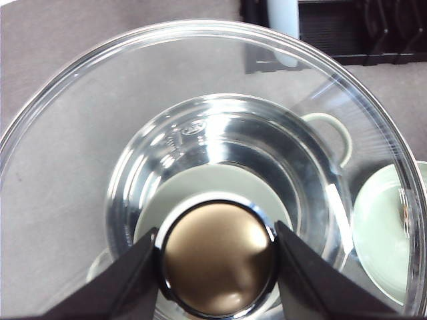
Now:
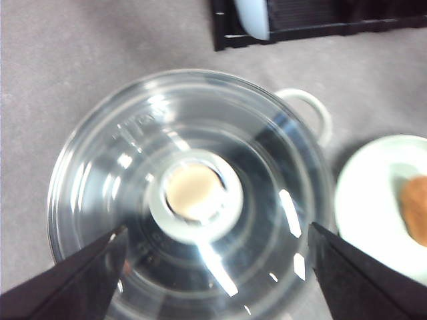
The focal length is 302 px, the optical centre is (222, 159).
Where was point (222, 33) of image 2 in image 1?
[254, 59]
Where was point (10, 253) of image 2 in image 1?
[51, 243]
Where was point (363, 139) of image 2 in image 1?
[379, 161]
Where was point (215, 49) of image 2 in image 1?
[246, 72]
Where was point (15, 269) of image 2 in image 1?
[54, 258]
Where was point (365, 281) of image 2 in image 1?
on the gripper
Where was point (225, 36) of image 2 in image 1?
[257, 61]
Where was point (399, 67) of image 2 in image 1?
[415, 97]
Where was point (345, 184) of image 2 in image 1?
[360, 202]
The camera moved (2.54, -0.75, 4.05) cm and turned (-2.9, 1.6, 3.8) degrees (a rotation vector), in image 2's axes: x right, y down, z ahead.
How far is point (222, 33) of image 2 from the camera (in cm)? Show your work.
Match in image 1: (254, 59)
Lens distortion: small
Without the rotation = (254, 59) rotated by (2.9, -1.6, -3.8) degrees = (239, 40)
Shift in x = 239 - 222 = 17 px
Pixels from centre = 239 - 222 = 17 px
Depth = (focal length · move right - pixels from centre · move ahead) / shift = (302 · 2.54 - 17 · 4.05) / 17 = (767.08 - 68.85) / 17 = 698.23 / 17 = 41.1 cm
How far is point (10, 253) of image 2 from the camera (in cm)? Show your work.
Match in image 1: (51, 243)
Lens distortion: small
Without the rotation = (51, 243) rotated by (2.9, -1.6, -3.8) degrees = (48, 239)
Shift in x = 48 - 10 = 38 px
Pixels from centre = 48 - 222 = -174 px
Depth = (focal length · move right - pixels from centre · move ahead) / shift = (302 · 2.54 - (-174) · 4.05) / 38 = (767.08 - (-704.7)) / 38 = 1471.78 / 38 = 38.7 cm
